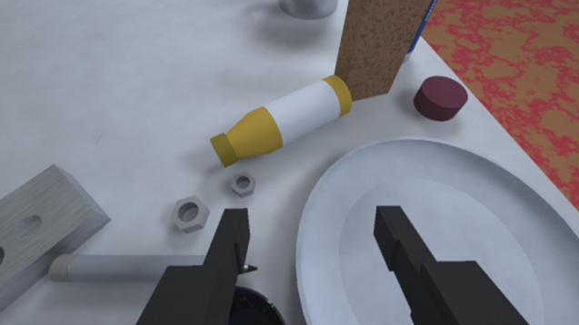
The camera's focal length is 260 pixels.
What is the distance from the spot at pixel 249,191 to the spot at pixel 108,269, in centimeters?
11.4 cm
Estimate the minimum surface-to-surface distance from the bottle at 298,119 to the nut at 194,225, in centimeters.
3.4 cm
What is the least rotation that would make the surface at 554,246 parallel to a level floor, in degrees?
25 degrees
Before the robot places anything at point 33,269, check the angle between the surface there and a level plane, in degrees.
89 degrees
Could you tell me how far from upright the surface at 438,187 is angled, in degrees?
90 degrees
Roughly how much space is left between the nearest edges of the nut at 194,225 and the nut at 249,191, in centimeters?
2.6 cm
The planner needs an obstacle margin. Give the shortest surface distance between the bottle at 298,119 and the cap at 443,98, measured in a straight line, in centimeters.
8.3 cm
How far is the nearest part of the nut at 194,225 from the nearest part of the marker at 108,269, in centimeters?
1.8 cm
